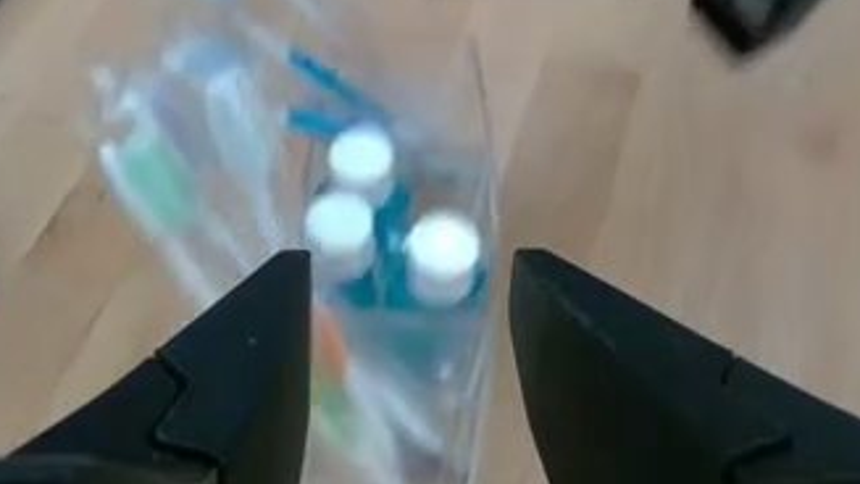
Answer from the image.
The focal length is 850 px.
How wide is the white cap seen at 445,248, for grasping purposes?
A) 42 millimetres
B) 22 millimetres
B
